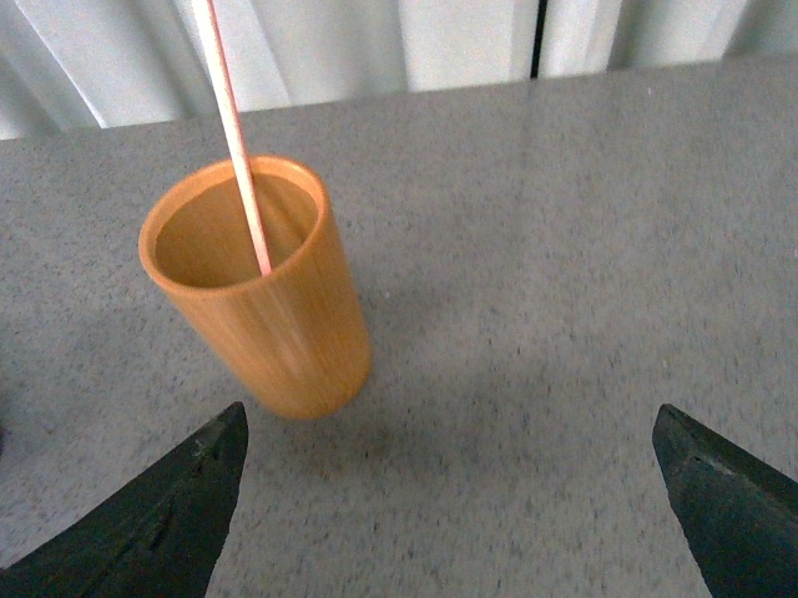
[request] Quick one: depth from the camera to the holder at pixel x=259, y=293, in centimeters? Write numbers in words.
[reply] Nineteen centimetres
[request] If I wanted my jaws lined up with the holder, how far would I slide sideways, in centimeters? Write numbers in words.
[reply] Six centimetres to the left
